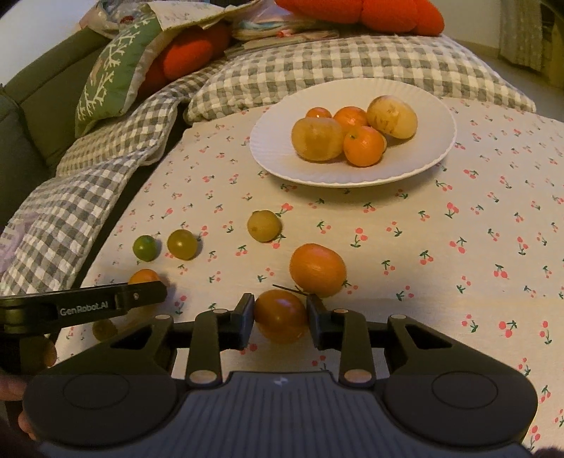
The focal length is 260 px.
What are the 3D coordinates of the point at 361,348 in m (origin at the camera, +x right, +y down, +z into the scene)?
(0.024, 0.032, 0.070)

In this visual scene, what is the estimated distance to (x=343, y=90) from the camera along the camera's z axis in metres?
0.290

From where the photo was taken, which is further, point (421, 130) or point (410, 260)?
point (421, 130)

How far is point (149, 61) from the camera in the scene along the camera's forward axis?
417mm

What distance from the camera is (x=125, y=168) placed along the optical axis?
1.091 feet

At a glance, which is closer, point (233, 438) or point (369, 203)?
point (233, 438)

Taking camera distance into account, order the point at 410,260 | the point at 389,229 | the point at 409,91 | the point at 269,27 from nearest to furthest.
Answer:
the point at 410,260 → the point at 389,229 → the point at 409,91 → the point at 269,27

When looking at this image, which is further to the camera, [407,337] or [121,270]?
[121,270]

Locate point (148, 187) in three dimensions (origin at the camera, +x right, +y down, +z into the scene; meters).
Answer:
(-0.196, -0.076, 0.351)

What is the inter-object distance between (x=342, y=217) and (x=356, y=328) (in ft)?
0.482

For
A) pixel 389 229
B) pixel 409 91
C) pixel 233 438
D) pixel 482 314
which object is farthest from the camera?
pixel 409 91

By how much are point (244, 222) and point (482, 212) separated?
223 mm

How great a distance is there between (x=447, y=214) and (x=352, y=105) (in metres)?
0.183

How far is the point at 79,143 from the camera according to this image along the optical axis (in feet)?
1.826

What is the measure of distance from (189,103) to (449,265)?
48.0 centimetres

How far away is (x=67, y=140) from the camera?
57.4 cm

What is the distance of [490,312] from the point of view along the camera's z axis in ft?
0.437

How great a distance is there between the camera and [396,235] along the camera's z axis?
19.2cm

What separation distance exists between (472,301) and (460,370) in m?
0.128

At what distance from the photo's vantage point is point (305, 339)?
16.7 centimetres

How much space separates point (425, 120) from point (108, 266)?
1.319 feet

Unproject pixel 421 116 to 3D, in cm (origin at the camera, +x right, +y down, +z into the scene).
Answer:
(15.0, -13.1, 22.8)

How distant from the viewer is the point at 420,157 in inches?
7.43
